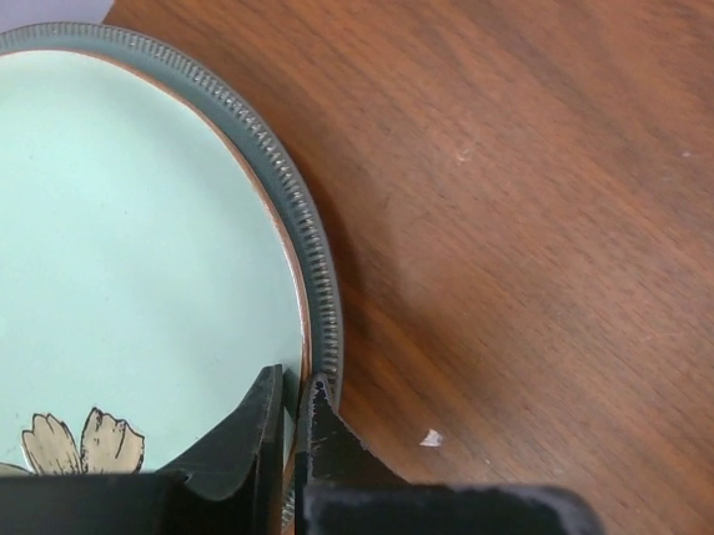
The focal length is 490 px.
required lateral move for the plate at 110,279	left
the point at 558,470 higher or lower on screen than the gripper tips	lower
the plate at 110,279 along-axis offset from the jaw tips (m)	0.050
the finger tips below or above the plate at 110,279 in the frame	below
